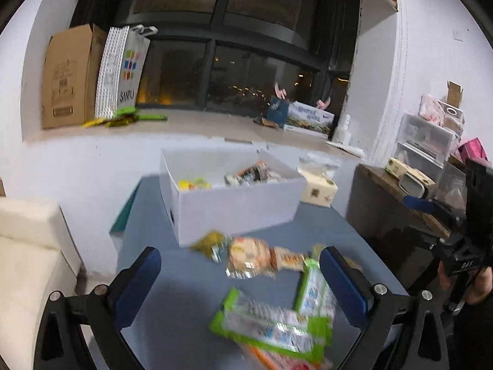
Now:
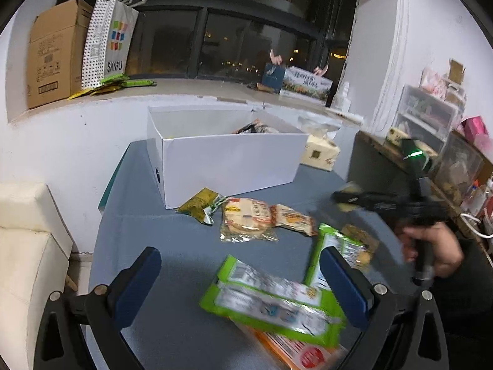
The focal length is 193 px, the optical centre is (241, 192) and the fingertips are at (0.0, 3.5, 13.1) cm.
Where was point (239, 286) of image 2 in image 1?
[241, 313]
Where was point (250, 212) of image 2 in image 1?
[253, 252]
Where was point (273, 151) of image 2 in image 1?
[274, 197]
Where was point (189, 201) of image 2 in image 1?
[200, 240]
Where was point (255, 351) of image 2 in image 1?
[253, 365]
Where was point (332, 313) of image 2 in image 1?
[318, 334]
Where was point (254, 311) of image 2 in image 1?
[253, 333]
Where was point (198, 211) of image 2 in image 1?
[207, 249]
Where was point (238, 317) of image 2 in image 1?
[240, 338]
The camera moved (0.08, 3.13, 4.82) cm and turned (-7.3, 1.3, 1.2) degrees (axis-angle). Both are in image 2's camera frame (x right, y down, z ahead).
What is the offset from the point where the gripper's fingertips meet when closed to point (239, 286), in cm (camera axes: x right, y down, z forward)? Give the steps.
Same point in image 1: (241, 313)
Lens distortion: too large to triangulate
Depth ≈ 18.4 cm
Right of the camera ≈ -0.2 cm
Down from the camera ≈ 9.8 cm
From the fingertips = (right, down, depth) − fingertips = (-0.2, 9.8, 18.4) − (0.0, 3.5, 13.1) = (-0.2, 6.3, 5.3) cm
Would closing now pinch that exact spot? no
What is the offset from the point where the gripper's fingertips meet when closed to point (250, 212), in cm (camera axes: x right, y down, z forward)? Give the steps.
Same point in image 1: (253, 252)
Lens distortion: too large to triangulate
Depth ≈ 29.4 cm
Right of the camera = (x − centre x) × depth / focal length = (250 − 241) × 29.4 / 193 = 1.4 cm
Down from the camera = (y − centre y) × depth / focal length = (212 − 192) × 29.4 / 193 = 3.0 cm
From the fingertips = (right, down, depth) − fingertips = (1.4, 3.0, 29.4) − (0.0, 3.5, 13.1) = (1.4, -0.5, 16.3) cm
Would closing now pinch that exact spot? no
